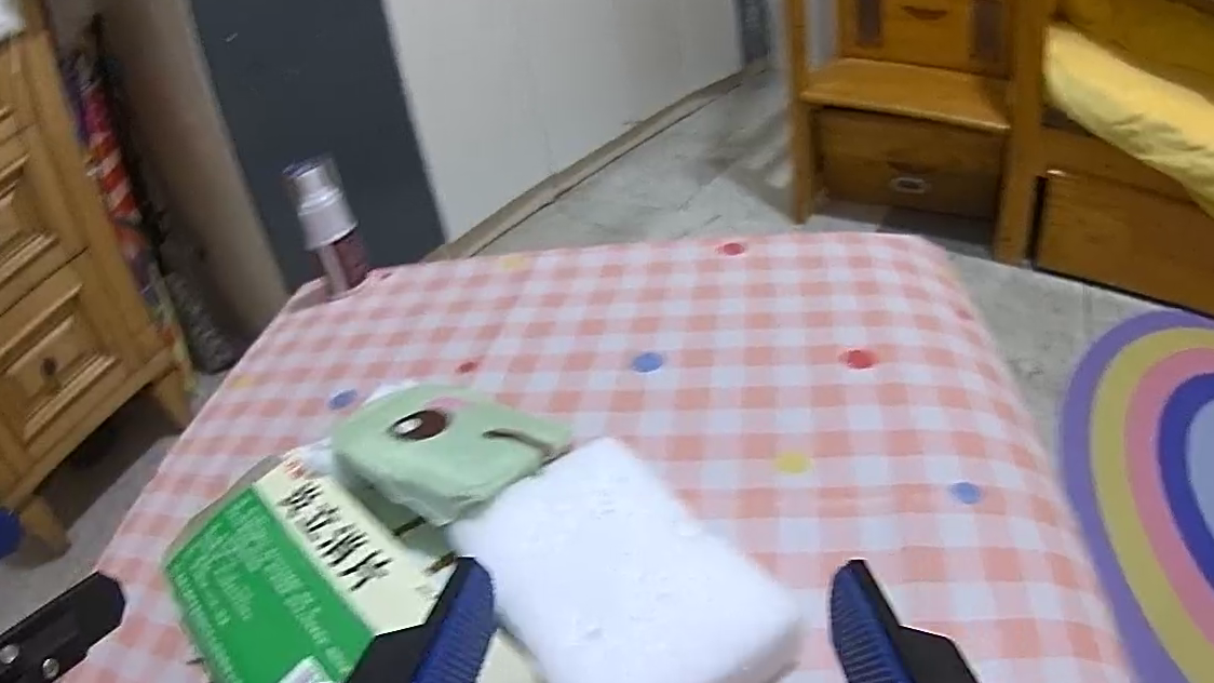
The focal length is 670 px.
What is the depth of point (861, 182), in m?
1.333
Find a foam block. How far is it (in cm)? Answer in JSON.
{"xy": [649, 627], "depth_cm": 17.2}
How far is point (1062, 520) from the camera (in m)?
0.226
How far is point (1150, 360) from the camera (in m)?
0.882
